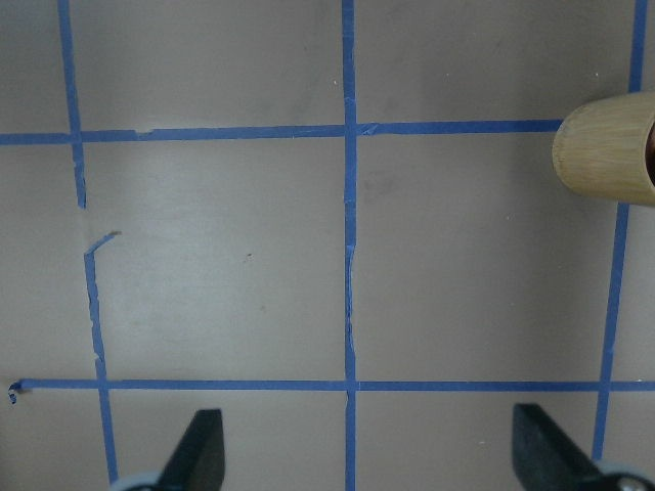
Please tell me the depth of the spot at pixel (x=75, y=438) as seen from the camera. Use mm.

Approximately 487 mm

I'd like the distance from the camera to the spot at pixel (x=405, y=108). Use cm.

Approximately 40.6 cm

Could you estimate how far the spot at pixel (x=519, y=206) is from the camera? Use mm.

Approximately 417 mm

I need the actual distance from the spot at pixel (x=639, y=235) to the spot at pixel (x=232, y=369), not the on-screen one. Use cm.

Approximately 39.1 cm

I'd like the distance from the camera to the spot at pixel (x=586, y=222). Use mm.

Approximately 417 mm

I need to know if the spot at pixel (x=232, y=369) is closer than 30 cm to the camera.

No

